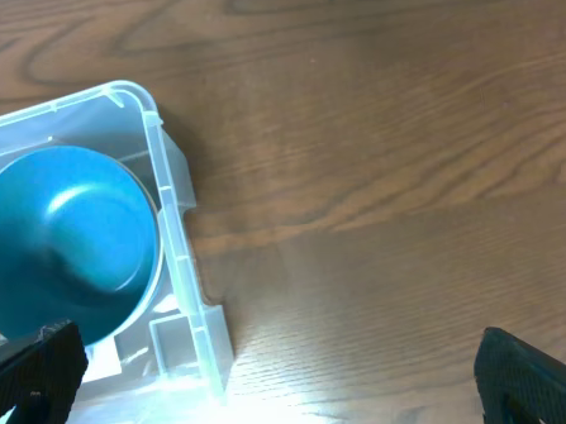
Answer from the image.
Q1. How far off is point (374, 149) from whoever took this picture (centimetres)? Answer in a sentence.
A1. From where the picture was taken, point (374, 149) is about 41.4 cm away.

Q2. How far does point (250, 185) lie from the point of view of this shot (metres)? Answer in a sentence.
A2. Point (250, 185) lies at roughly 0.421 m from the camera.

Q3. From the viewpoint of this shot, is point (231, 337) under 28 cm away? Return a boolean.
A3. false

